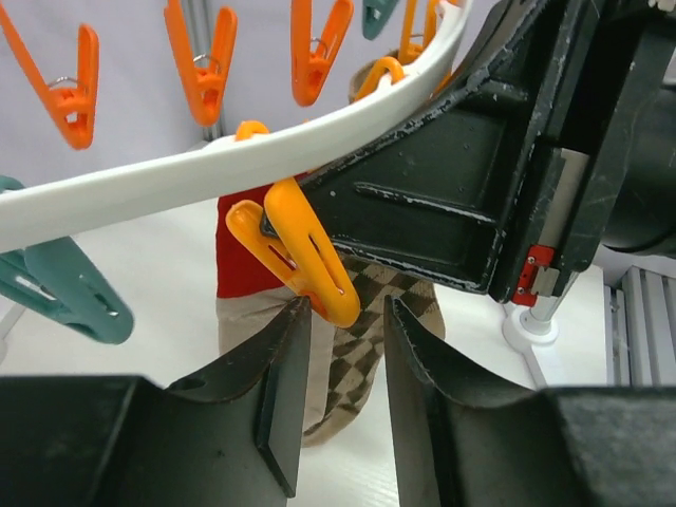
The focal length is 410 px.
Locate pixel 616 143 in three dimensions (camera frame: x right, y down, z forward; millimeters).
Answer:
(76, -31, 114)

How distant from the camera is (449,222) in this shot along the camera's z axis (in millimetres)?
135

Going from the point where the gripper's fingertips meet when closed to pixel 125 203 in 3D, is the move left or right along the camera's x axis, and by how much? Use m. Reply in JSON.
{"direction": "left", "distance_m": 0.053}

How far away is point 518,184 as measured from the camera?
125mm

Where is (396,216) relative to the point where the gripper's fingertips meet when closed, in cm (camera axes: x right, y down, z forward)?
(1.6, -3.2, -1.4)

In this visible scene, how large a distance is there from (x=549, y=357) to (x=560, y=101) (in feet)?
1.374

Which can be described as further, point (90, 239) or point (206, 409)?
point (90, 239)

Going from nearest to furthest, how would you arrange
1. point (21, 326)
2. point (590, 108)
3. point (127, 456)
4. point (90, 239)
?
point (127, 456) → point (590, 108) → point (21, 326) → point (90, 239)

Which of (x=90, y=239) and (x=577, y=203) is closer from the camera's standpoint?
(x=577, y=203)

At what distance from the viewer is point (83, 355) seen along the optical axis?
436 mm

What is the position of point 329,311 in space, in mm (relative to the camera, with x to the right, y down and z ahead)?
(-5, 19, 136)

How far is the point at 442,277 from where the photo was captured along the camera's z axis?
13.6 centimetres

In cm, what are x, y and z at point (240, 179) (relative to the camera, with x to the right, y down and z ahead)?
(-2.7, -1.9, 10.6)

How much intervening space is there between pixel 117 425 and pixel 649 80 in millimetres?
140

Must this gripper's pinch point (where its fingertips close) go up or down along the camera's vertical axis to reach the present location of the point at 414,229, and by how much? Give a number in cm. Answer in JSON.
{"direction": "up", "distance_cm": 2.7}

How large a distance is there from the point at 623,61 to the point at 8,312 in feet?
1.870

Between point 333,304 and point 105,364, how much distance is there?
399mm

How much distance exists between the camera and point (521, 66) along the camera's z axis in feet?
0.397

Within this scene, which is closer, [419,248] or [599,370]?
[419,248]

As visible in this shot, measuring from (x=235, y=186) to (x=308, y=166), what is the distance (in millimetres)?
21

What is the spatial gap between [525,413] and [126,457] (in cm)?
3.2

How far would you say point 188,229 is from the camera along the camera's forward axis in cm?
58.7

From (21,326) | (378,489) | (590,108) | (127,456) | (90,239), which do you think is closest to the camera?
(127,456)

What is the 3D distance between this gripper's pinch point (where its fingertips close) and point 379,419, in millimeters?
306

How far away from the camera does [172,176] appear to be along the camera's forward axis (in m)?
0.099

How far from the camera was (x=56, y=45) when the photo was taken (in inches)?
18.46

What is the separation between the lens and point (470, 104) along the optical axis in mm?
124
